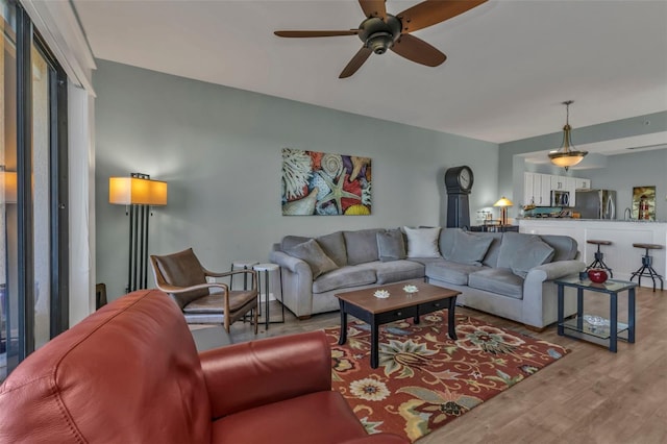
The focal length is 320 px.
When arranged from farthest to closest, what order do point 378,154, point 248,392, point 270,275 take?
1. point 378,154
2. point 270,275
3. point 248,392

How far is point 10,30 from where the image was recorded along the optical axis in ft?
5.15

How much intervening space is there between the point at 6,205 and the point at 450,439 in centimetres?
248

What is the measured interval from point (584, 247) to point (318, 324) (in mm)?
5134

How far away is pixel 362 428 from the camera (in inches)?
43.8

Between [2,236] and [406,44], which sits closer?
[2,236]

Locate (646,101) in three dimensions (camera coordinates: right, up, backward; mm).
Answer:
(4185, 1609, -4266)

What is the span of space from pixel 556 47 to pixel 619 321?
287 cm

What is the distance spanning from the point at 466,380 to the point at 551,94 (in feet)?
12.3

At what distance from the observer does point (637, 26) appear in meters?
2.60

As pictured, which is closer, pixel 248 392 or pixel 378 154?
pixel 248 392

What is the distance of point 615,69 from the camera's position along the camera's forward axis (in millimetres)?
3342

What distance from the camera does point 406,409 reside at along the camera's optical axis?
191 cm

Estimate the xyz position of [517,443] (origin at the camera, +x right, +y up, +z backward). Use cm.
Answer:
(94, -113, -163)

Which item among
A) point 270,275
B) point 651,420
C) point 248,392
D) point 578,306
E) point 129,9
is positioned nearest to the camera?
point 248,392

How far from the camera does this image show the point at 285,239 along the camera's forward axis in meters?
4.05

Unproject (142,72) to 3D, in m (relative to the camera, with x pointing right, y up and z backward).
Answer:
(-2.05, 1.61, -3.43)

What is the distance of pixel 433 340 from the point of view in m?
2.89

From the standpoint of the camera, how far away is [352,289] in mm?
3754

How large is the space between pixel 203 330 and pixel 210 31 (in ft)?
7.91

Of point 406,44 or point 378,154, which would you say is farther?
point 378,154

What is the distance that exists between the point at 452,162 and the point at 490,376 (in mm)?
4715

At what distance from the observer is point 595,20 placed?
2.51m
